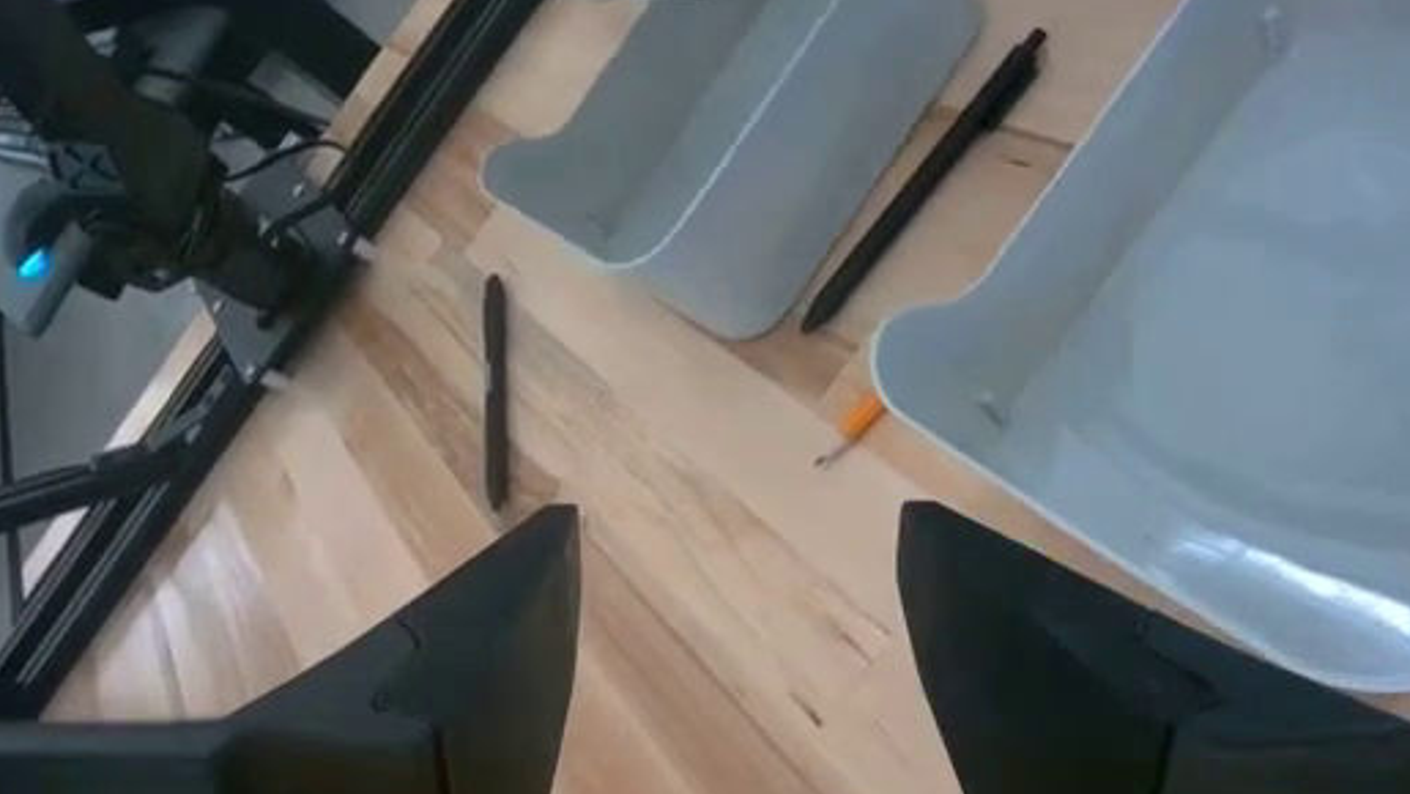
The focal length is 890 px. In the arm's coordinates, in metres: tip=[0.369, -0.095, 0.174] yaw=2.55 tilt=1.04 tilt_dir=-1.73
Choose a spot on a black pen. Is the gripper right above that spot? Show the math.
Black pen: pixel (1008, 83)
Spot straight below the gripper: (1089, 737)
Error right in the image ~ 0.027 m, after correcting for the viewing angle (in raw pixels, the point is left of the landing spot)
Error up in the image ~ 0.228 m
Image right, in the arm's axes = (cos(yaw), sin(yaw)) = (cos(2.55), sin(2.55)) = (-0.830, 0.558)
Image up, in the arm's axes = (-sin(yaw), cos(yaw)) = (-0.558, -0.830)
Move = error right * image right + error up * image up = 0.027 * (-0.830, 0.558) + 0.228 * (-0.558, -0.830) = (-0.150, -0.174) m
Goal = tip + move = (0.369, -0.095) + (-0.150, -0.174) = (0.219, -0.269) m
Distance to move = sqrt((-0.150)**2 + (-0.174)**2) = 0.230 m
Lined up (within 0.02 m)? 0.230 >= 0.02, so no
